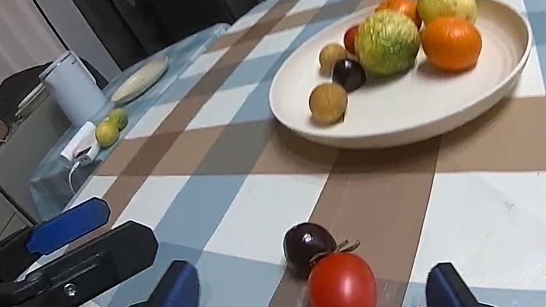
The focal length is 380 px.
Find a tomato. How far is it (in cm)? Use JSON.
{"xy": [342, 293], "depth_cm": 14.0}
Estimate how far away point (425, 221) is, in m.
0.176
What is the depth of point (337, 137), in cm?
20.6
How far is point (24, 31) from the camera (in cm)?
244.1
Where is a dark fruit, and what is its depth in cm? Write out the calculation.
Pixel: (307, 242)
Endpoints: (287, 262), (325, 228)
Size in pixels = √((325 − 287)² + (262 − 228)²) = 51 px
Actual size ≈ 2.4 cm
Distance from the camera = focal length × actual size / size in pixels = 380 × 2.4 / 51 = 17.9 cm
